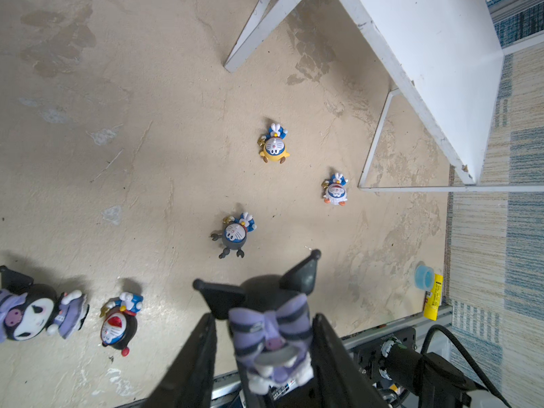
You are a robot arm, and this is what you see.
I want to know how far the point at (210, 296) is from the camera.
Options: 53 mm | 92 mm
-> 92 mm
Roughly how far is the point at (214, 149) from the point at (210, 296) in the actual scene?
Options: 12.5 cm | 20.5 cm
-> 20.5 cm
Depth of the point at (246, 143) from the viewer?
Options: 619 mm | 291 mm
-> 291 mm
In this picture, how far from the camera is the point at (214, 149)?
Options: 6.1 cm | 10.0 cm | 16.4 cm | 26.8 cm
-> 26.8 cm
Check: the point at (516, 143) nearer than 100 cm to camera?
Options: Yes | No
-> Yes
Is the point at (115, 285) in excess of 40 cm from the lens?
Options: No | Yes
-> No
